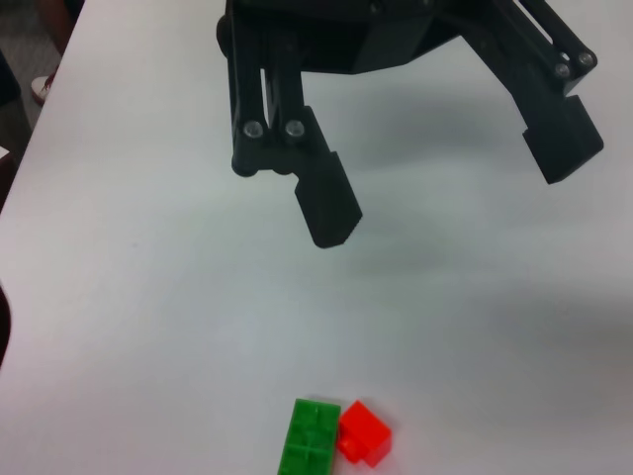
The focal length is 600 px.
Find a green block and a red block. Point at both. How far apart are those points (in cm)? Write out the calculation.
Green block: at (309, 439), depth ≈ 20.2 cm
Red block: at (363, 433), depth ≈ 19.9 cm
Difference across the image ≈ 1.8 cm
Depth difference = 20.2 − 19.9 = 0.3 cm
Distance = √(difference across the image² + depth difference²) = √(1.8² + 0.3²) = 1.8 cm
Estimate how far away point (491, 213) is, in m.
0.274
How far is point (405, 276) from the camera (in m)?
0.254
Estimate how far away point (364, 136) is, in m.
0.315
